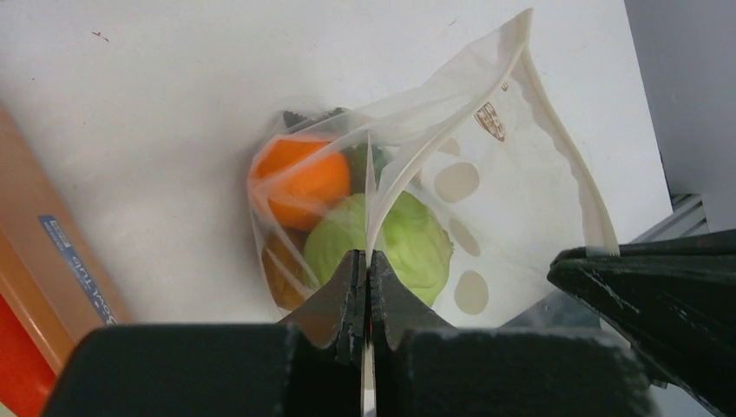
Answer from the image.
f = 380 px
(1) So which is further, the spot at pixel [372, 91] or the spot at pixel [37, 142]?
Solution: spot at pixel [372, 91]
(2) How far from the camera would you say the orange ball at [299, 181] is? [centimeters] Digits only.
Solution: 28.0
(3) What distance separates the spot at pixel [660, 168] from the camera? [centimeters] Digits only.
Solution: 54.6
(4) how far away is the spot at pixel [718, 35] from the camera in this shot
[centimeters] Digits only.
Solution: 47.3
